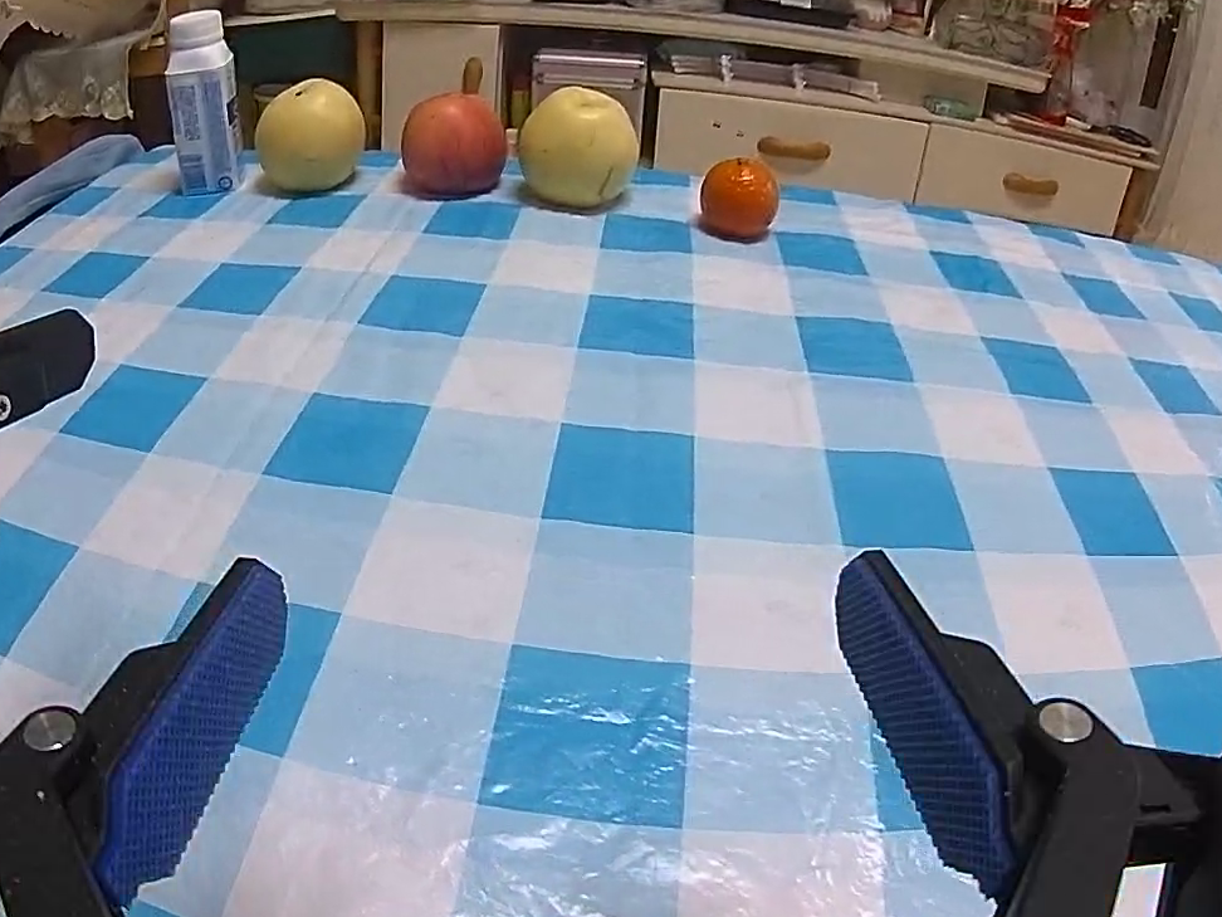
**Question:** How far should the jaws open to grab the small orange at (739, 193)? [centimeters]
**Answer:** roughly 5.0 cm

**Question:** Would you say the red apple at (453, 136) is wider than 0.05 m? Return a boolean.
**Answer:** true

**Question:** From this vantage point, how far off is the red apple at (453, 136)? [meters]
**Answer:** 0.493 m, roughly.

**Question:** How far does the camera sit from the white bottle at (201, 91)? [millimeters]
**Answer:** 481 mm, roughly.

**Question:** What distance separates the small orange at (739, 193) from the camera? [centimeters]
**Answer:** I'd estimate 46.7 cm.

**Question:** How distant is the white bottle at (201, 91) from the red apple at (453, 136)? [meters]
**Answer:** About 0.188 m, straight-line.

